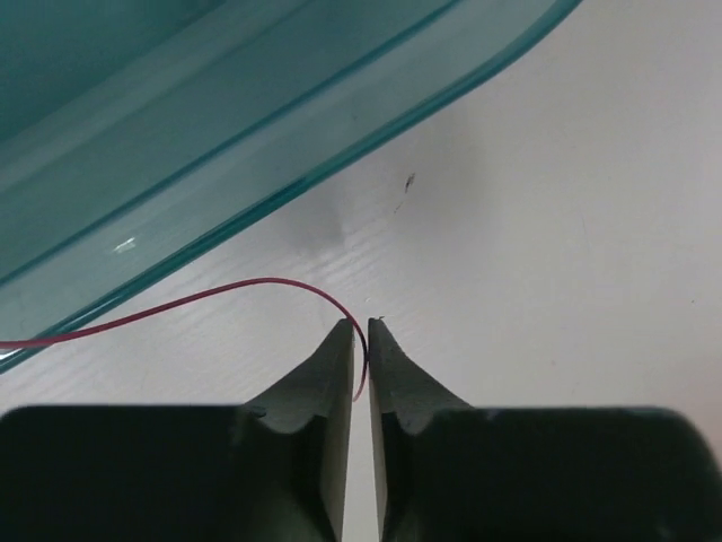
Q: i need the depth for the spot at [116, 303]
Give it in cm. Just the number.
A: 16.8
Q: distance camera the spot at [538, 177]
Give it in cm. Just the number.
A: 18.5
Q: Out of the spot at [539, 246] and the spot at [40, 24], which one is the farther away?
A: spot at [539, 246]
Q: Looking at this photo, what's the depth of the spot at [368, 259] in cm? Just the number.
A: 18.4
